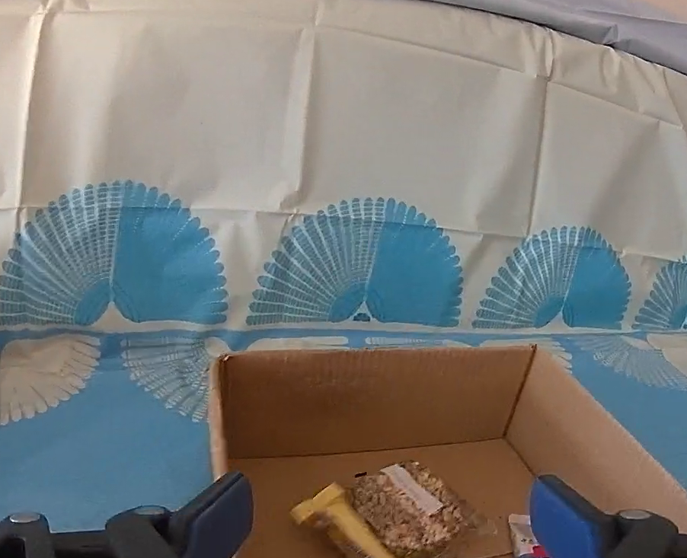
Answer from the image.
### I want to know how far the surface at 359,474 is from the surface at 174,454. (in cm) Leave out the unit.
17.3

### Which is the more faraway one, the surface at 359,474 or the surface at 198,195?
surface at 198,195

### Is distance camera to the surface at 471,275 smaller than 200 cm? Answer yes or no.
yes

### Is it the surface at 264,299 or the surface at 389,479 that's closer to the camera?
surface at 389,479

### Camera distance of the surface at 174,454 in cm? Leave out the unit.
48.2

